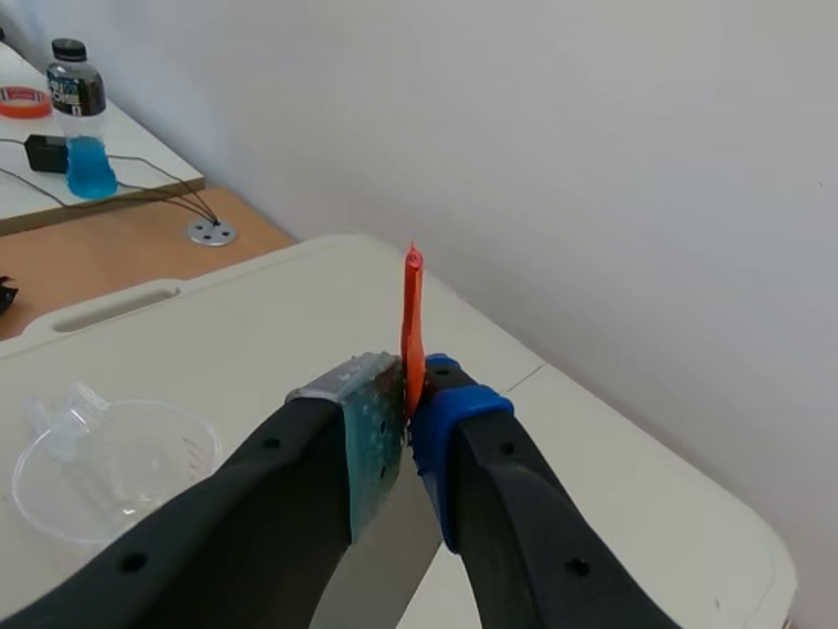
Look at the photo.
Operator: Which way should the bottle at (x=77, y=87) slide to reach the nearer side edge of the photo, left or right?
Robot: Left
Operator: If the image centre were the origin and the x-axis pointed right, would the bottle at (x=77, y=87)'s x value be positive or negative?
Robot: Negative
